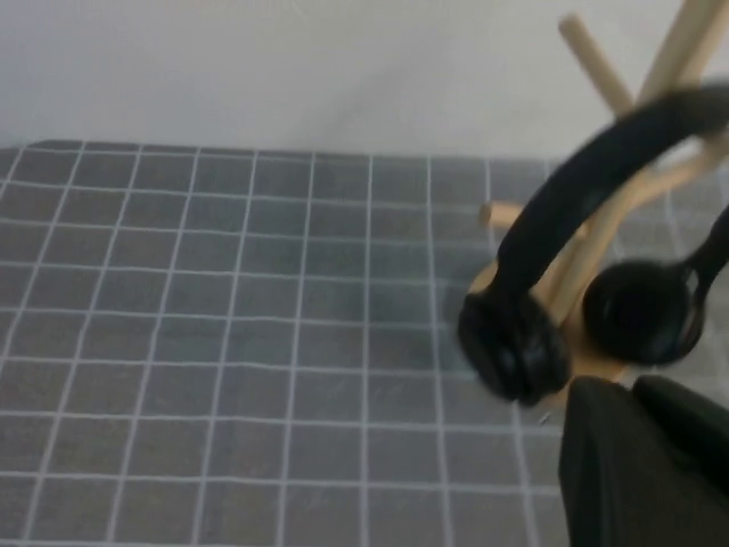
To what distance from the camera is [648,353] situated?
1.347 ft

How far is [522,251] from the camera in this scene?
1.049ft

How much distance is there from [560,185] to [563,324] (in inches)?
7.07

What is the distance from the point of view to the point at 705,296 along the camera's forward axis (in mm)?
402

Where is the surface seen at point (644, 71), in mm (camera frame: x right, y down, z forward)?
(214, -157, 519)

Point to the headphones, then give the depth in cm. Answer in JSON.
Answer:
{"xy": [513, 343], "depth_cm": 34.6}

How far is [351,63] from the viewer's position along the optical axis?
1.714ft

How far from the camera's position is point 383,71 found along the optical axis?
0.527m

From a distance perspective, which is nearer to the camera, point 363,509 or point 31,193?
point 363,509

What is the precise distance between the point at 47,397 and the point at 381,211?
276 mm

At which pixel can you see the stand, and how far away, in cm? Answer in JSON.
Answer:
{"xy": [684, 47], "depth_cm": 28.4}

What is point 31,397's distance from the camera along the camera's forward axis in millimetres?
455

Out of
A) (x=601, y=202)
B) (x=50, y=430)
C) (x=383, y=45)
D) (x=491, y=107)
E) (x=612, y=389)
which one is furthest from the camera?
(x=491, y=107)

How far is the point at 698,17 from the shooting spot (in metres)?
0.272

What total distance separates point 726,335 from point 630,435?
445mm

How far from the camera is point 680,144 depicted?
11.43 inches

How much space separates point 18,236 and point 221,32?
0.222m

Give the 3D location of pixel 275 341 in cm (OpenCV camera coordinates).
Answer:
(-5.7, 4.1, 47.8)

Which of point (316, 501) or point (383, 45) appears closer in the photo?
point (316, 501)
